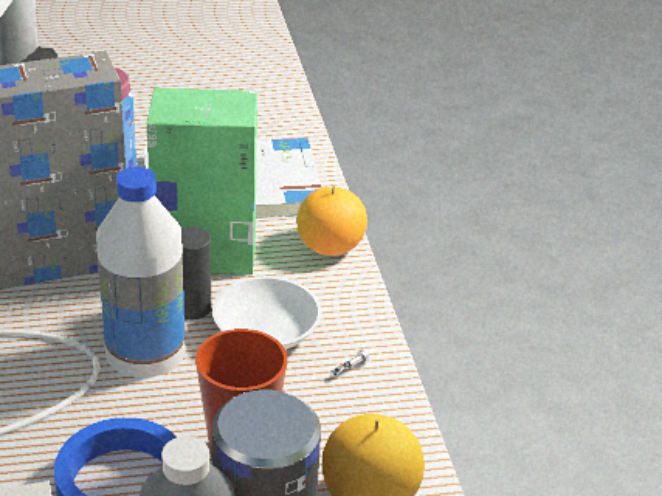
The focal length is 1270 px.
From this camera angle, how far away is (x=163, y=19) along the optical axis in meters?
1.57

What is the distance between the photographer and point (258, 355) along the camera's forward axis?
959mm

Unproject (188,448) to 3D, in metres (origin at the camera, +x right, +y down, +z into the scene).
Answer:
(-0.091, 0.128, 0.807)

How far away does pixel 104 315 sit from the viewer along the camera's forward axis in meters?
1.03

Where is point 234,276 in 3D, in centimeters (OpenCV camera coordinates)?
(-8.8, 2.6, 116.2)

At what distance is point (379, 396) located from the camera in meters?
1.04

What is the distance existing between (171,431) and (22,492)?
12.3 cm

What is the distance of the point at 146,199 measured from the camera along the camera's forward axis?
96.6 centimetres

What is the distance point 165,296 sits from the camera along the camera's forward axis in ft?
3.30

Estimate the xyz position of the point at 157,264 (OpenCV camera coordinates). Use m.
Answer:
(-0.135, 0.013, 0.983)

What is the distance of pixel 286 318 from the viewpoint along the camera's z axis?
1112 mm

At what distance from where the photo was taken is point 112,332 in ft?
3.38

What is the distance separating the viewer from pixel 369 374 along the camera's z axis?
1.06 meters
